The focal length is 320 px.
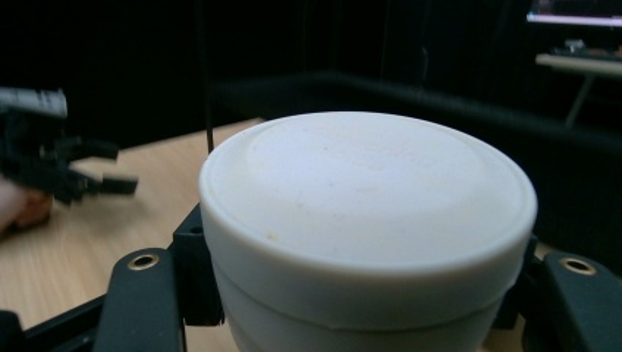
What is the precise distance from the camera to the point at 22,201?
340 mm

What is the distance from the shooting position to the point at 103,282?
12.32 inches

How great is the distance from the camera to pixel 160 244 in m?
0.368

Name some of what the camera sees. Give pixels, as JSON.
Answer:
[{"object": "tub", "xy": [367, 198]}]
